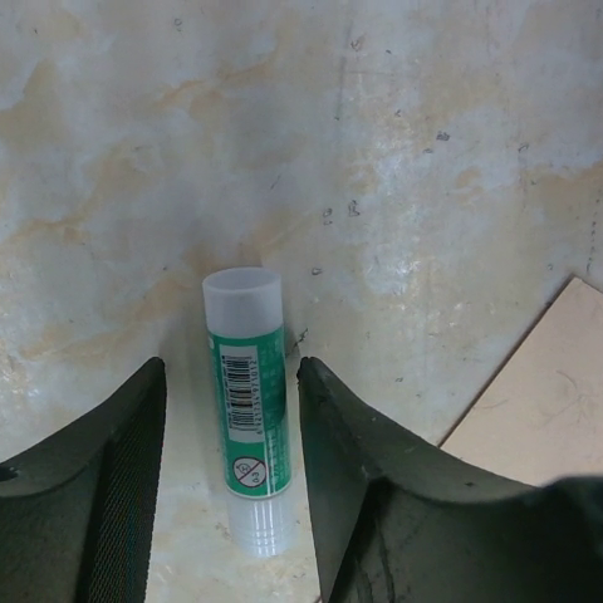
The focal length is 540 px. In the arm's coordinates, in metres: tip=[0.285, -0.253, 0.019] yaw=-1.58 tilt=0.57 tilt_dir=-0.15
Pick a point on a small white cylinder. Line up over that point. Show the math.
Small white cylinder: pixel (241, 289)
Spot straight below the gripper: (233, 372)
Error right in the image ≈ 0.001 m
Error up in the image ≈ 0.026 m
Image right, in the arm's axes = (cos(yaw), sin(yaw)) = (cos(-1.58), sin(-1.58)) = (-0.009, -1.000)
Image up, in the arm's axes = (-sin(yaw), cos(yaw)) = (1.000, -0.009)
Move = error right × image right + error up × image up = 0.001 × (-0.009, -1.000) + 0.026 × (1.000, -0.009) = (0.026, -0.001) m
Target = tip + move = (0.285, -0.253) + (0.026, -0.001) = (0.311, -0.254) m
Length of the move = √(0.026² + (-0.001)²) = 0.026 m
Lined up already (within 0.02 m)? 0.026 ≥ 0.02, so no
